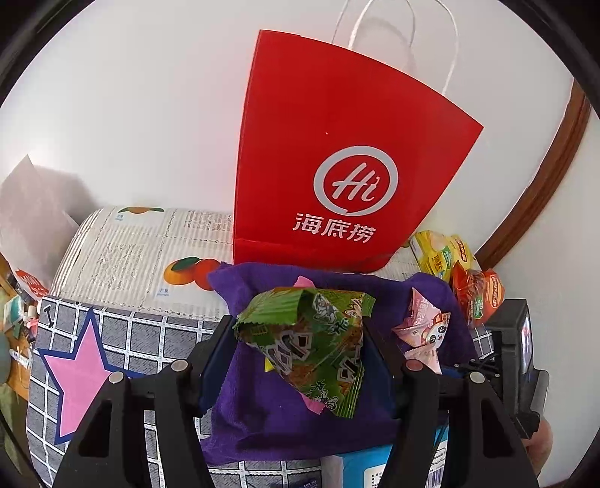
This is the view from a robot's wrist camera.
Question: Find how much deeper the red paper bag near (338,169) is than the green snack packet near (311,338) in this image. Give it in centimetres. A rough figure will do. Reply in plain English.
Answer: Roughly 10 centimeters.

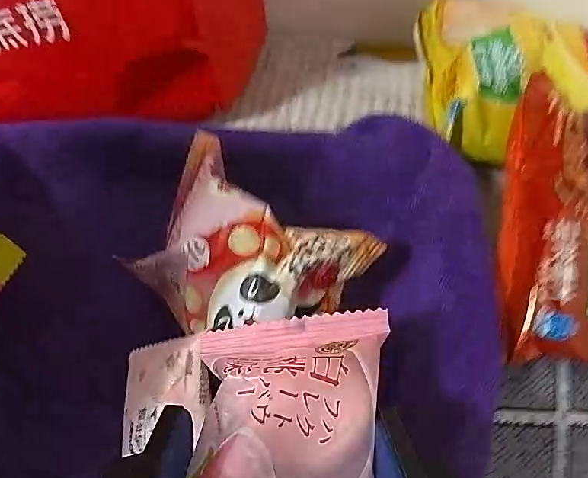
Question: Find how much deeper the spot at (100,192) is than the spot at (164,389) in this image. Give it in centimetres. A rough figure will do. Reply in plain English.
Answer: Roughly 7 centimeters.

